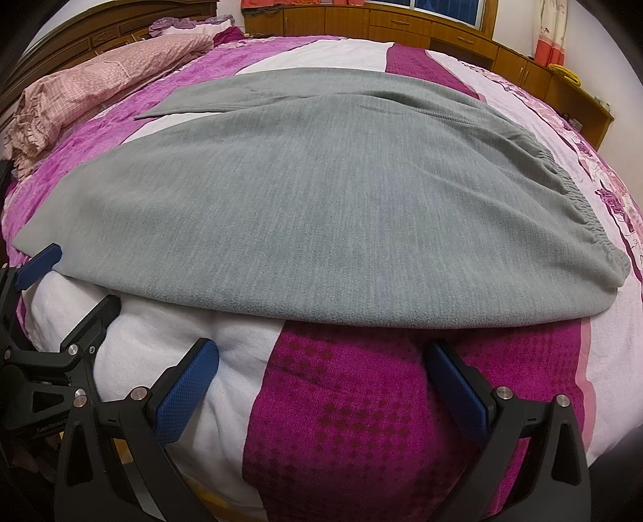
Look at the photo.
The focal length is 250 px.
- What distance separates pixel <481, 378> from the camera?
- 2.6 inches
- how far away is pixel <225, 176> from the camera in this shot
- 5.0 inches
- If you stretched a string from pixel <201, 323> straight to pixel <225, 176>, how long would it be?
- 3.3 inches
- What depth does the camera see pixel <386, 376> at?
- 3.4 inches
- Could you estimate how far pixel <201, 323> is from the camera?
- 3.7 inches
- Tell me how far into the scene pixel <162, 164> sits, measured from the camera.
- 5.6 inches
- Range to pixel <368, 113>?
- 6.0 inches
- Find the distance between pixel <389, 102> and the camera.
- 6.3 inches
